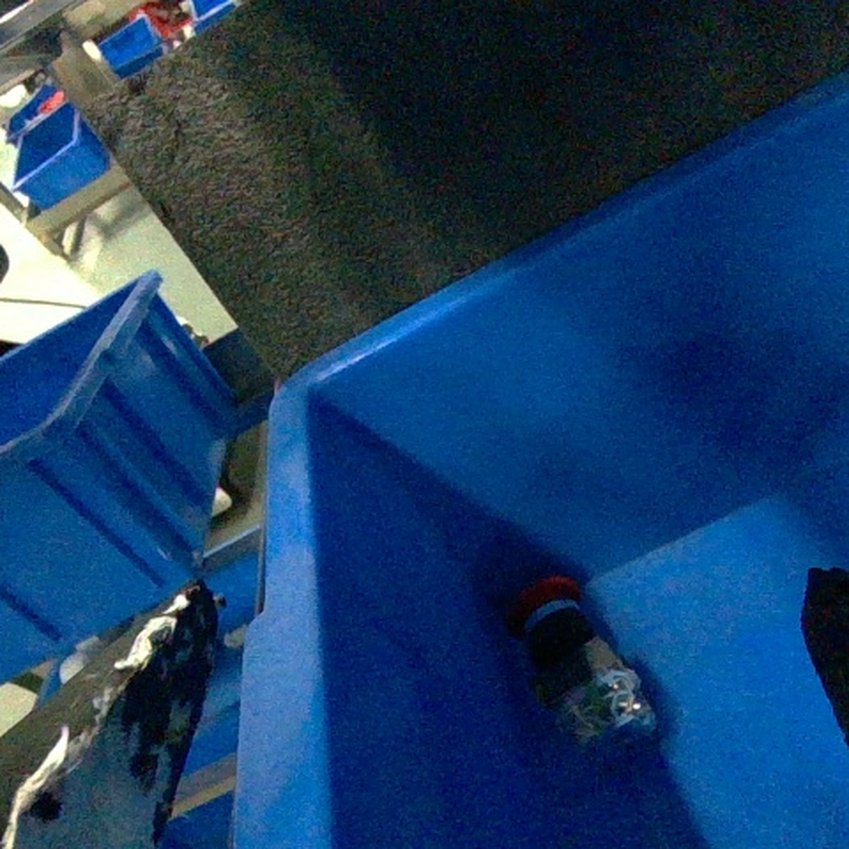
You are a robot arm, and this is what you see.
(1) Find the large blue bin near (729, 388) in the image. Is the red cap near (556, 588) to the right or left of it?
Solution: left
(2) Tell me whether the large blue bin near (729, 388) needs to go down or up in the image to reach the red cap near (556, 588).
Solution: down
